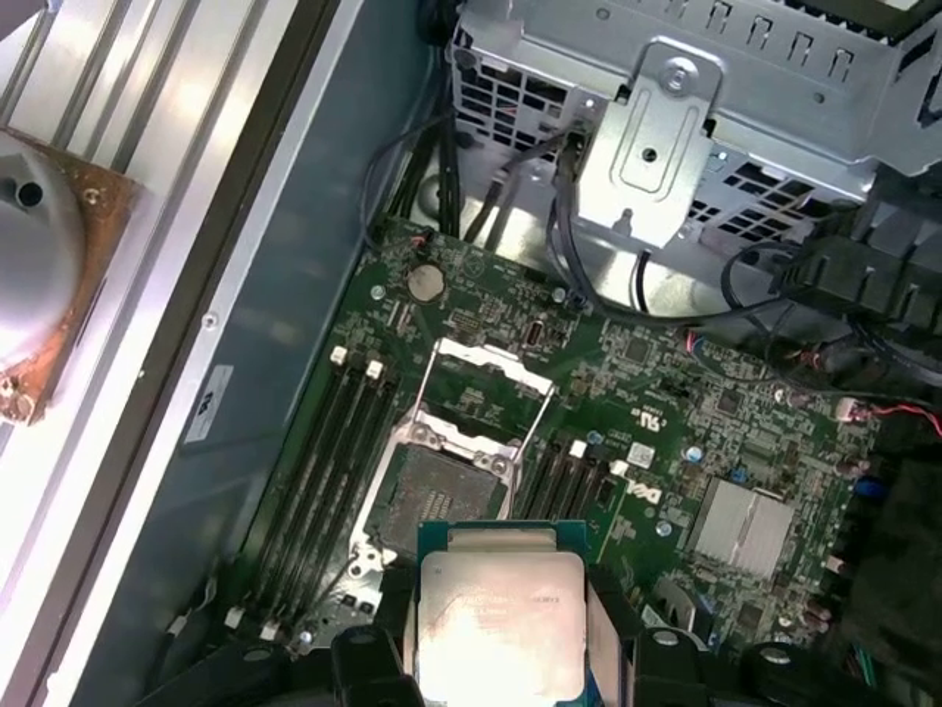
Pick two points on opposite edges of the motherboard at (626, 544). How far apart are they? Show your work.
Actual span ~ 30.8 cm
Opposite edges: (295, 414), (827, 624)
Span in the image = sqrt((827 - 295)**2 + (624 - 414)**2) = 572 px
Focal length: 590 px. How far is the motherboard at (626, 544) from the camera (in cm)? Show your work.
Distance = focal length * actual span / span in the image = 590 * 30.8 / 572 = 31.8 cm
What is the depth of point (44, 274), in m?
0.312
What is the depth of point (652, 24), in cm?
25.0
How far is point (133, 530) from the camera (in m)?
0.172
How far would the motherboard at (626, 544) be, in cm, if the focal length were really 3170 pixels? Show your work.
Distance = focal length * actual span / span in the image = 3170 * 30.8 / 572 = 170.7 cm
